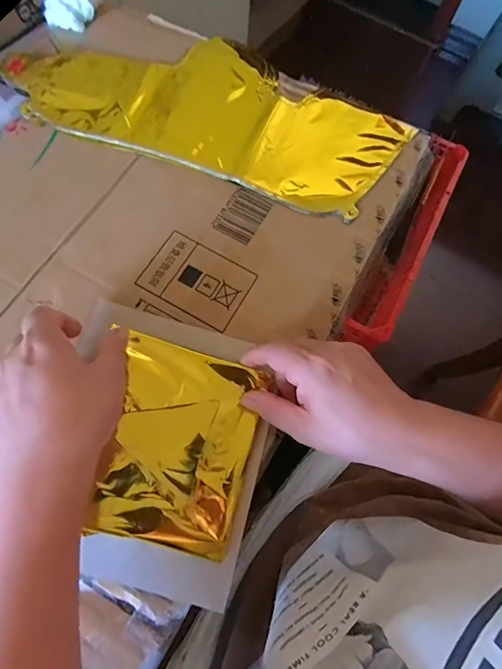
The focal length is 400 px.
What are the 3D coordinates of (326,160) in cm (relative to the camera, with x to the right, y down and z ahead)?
(7.7, -17.8, 41.2)

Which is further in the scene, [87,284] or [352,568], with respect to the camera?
[87,284]

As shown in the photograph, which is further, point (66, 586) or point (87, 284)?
point (87, 284)

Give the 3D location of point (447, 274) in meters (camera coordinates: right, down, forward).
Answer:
(0.721, -0.218, 1.484)

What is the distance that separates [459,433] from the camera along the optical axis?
10.78 inches

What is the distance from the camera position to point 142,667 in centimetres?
26.4

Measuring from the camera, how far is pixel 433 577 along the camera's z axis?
241 millimetres

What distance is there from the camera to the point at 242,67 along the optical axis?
45.8 cm

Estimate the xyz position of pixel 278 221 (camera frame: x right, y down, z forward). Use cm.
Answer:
(2.6, -10.8, 38.6)

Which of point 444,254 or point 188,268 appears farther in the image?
point 444,254

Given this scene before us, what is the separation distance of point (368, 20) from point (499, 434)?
6.399ft

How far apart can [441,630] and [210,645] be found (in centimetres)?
28.4

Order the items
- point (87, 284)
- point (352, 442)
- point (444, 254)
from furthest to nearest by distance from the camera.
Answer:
1. point (444, 254)
2. point (87, 284)
3. point (352, 442)

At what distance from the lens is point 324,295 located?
0.364 m

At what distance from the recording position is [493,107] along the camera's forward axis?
1.567 meters

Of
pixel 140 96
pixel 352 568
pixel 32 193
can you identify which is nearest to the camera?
pixel 352 568

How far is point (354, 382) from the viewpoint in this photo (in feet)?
0.868

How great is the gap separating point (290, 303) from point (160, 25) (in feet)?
1.262

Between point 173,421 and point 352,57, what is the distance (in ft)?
6.570

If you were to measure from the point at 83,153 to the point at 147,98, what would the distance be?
0.097m

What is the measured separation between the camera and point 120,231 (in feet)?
1.205

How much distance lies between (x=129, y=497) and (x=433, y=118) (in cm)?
198.1

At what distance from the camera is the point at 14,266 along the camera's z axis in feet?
1.136
